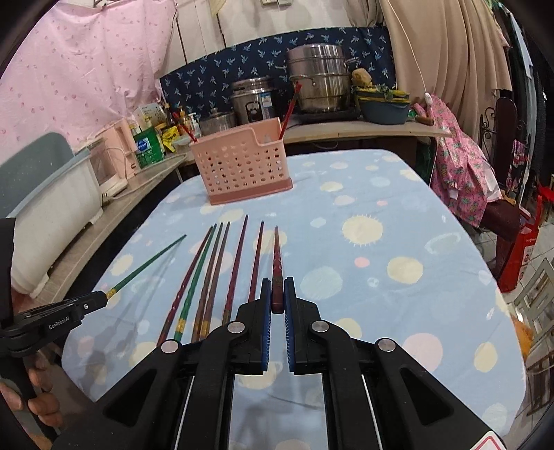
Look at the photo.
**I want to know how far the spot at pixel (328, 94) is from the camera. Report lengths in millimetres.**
About 745 mm

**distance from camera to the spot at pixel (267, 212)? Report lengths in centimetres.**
About 38.4 cm

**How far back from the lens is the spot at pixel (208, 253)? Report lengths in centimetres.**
About 32.8 cm

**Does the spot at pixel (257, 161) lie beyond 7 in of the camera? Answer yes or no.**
Yes

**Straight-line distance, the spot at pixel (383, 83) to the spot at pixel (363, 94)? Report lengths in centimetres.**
About 38.2 cm

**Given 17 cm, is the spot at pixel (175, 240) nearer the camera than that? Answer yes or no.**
No

